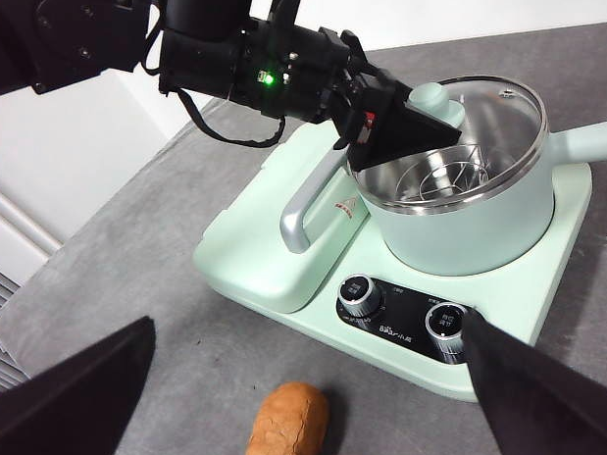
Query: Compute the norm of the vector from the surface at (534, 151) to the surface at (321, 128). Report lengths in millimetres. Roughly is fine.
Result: 305 mm
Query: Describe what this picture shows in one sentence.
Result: A black robot arm reaches for the lid of a pale green pot on a mint-green electric cooker with two knobs, with an orange-brown object lying on the grey surface in front.
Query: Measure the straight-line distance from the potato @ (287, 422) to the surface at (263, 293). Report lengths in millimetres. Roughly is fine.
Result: 117 mm
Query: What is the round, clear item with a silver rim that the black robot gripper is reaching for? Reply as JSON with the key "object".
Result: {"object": "glass lid"}
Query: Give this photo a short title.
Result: Robot arm at a mint-green cooker
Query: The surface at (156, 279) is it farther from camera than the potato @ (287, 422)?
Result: Yes
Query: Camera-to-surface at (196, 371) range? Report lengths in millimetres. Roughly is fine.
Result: 507 mm
